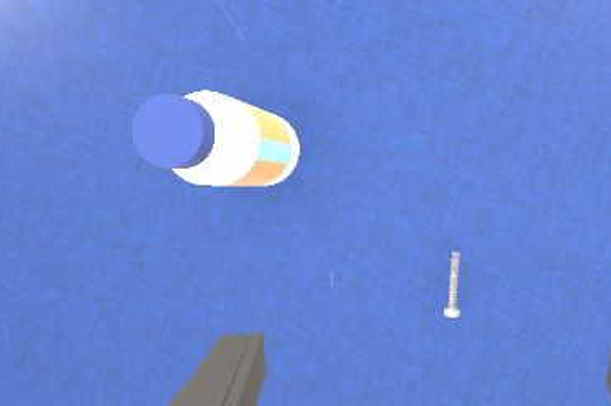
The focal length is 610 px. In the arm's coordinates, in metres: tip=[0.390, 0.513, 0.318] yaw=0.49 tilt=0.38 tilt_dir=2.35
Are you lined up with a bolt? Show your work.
Bolt: at (452, 287)
Where the gripper would land: (452, 243)
Gap right in the image ~ 0.001 m
Gap up in the image ~ -0.026 m
Image right, in the arm's axes = (cos(yaw), sin(yaw)) = (cos(0.49), sin(0.49)) = (0.882, 0.471)
Image up, in the arm's axes = (-sin(yaw), cos(yaw)) = (-0.471, 0.882)
Move = gap right * image right + gap up * image up = 0.001 * (0.882, 0.471) + (-0.026) * (-0.471, 0.882) = (0.013, -0.022) m
Goal = tip + move = (0.390, 0.513) + (0.013, -0.022) = (0.403, 0.491) m
Distance to move = sqrt(0.013**2 + (-0.022)**2) = 0.026 m
Lined up (within 0.02 m)? 0.026 >= 0.02, so no
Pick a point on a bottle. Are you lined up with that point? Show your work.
Bottle: at (215, 139)
Where the gripper would land: (452, 243)
Gap right in the image ~ -0.101 m
Gap up in the image ~ 0.049 m
Image right, in the arm's axes = (cos(yaw), sin(yaw)) = (cos(0.49), sin(0.49)) = (0.882, 0.471)
Image up, in the arm's axes = (-sin(yaw), cos(yaw)) = (-0.471, 0.882)
Move = gap right * image right + gap up * image up = -0.101 * (0.882, 0.471) + 0.049 * (-0.471, 0.882) = (-0.112, -0.004) m
Goal = tip + move = (0.390, 0.513) + (-0.112, -0.004) = (0.278, 0.509) m
Distance to move = sqrt((-0.112)**2 + (-0.004)**2) = 0.112 m
Lined up (within 0.02 m)? 0.112 >= 0.02, so no
